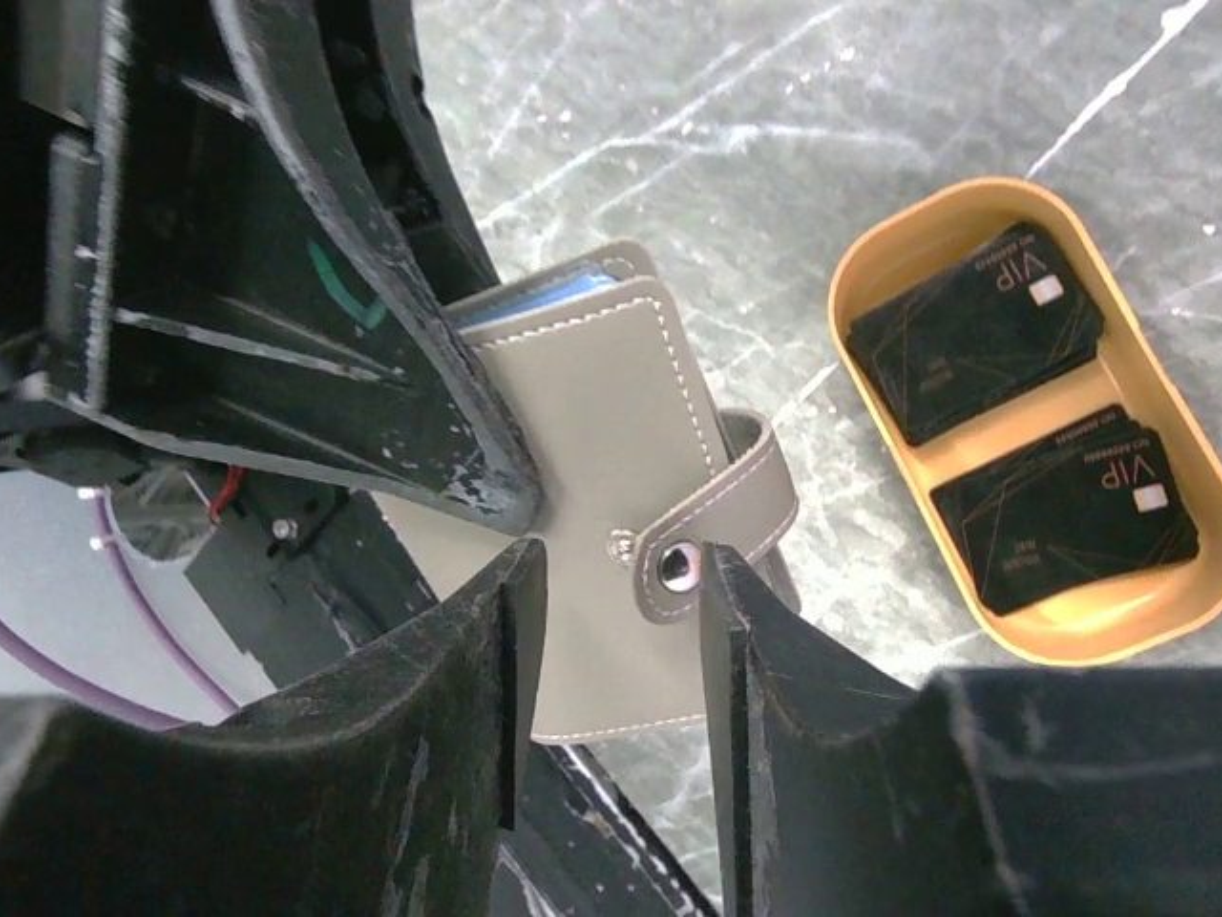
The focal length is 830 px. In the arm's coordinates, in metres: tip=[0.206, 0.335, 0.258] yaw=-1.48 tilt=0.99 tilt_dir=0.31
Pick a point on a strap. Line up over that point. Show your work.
Strap: at (737, 514)
Going straight down, the gripper lands at: (648, 555)
Error right in the picture ≈ 0.017 m
Error up in the picture ≈ 0.008 m
Picture right, in the arm's axes = (cos(yaw), sin(yaw)) = (cos(-1.48), sin(-1.48)) = (0.091, -0.996)
Picture up, in the arm's axes = (-sin(yaw), cos(yaw)) = (0.996, 0.091)
Move = error right × picture right + error up × picture up = 0.017 × (0.091, -0.996) + 0.008 × (0.996, 0.091) = (0.010, -0.016) m
Target = tip + move = (0.206, 0.335) + (0.010, -0.016) = (0.216, 0.319) m
Distance to move = √(0.010² + (-0.016)²) = 0.019 m
Lined up already (within 0.02 m)? 0.019 < 0.02, so yes
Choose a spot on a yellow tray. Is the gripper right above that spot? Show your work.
Yellow tray: at (1096, 621)
Going straight down, the gripper lands at: (648, 555)
Error right in the picture ≈ 0.117 m
Error up in the picture ≈ -0.034 m
Picture right, in the arm's axes = (cos(yaw), sin(yaw)) = (cos(-1.48), sin(-1.48)) = (0.091, -0.996)
Picture up, in the arm's axes = (-sin(yaw), cos(yaw)) = (0.996, 0.091)
Move = error right × picture right + error up × picture up = 0.117 × (0.091, -0.996) + (-0.034) × (0.996, 0.091) = (-0.023, -0.120) m
Target = tip + move = (0.206, 0.335) + (-0.023, -0.120) = (0.183, 0.215) m
Distance to move = √((-0.023)² + (-0.120)²) = 0.122 m
Lined up (within 0.02 m)? 0.122 ≥ 0.02, so no
